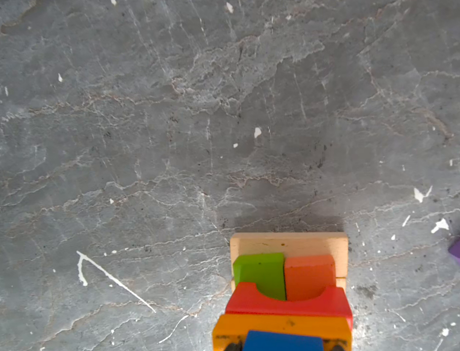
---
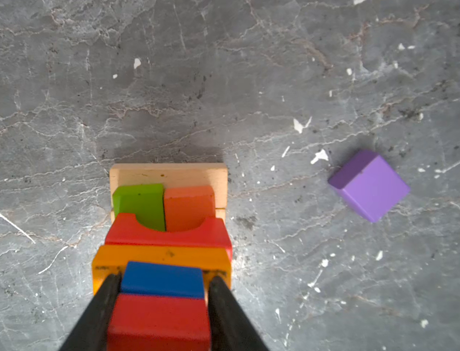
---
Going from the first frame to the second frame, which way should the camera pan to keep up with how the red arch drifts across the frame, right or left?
Left.
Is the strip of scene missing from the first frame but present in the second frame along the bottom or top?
Bottom.
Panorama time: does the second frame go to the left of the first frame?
No.
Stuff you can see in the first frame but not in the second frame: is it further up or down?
Up.
